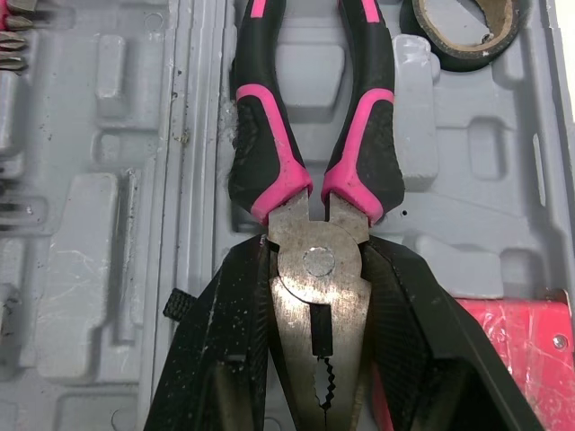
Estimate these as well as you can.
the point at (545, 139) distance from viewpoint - 0.119 m
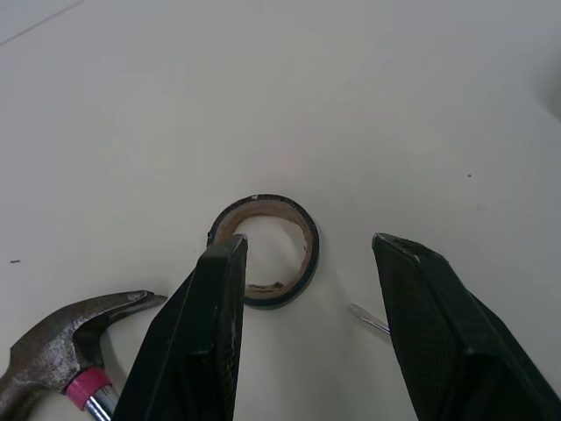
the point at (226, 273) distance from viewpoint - 0.074 m
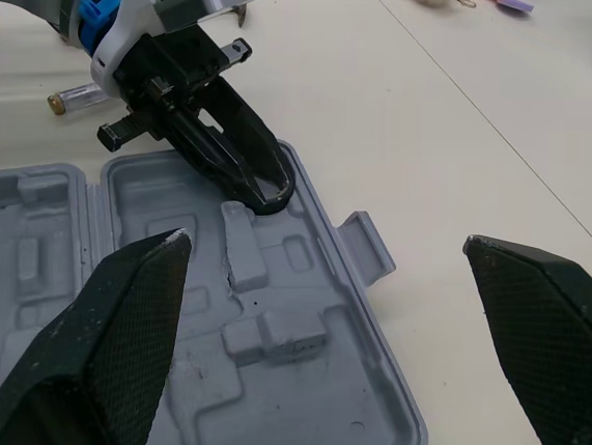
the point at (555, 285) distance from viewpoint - 0.069 m
